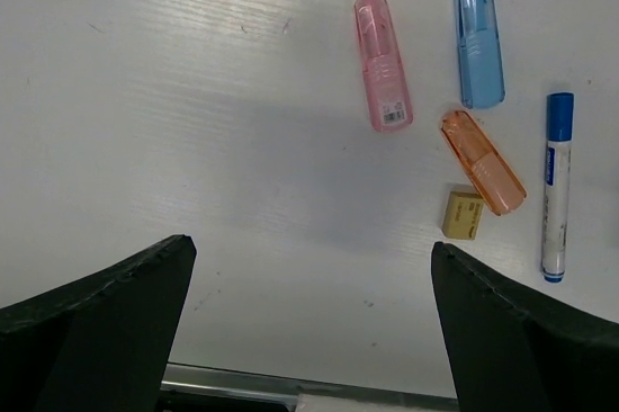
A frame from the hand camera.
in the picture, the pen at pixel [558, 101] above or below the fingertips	above
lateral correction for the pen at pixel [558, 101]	right
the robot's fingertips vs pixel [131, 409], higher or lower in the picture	higher
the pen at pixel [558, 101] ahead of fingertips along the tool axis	153 millimetres
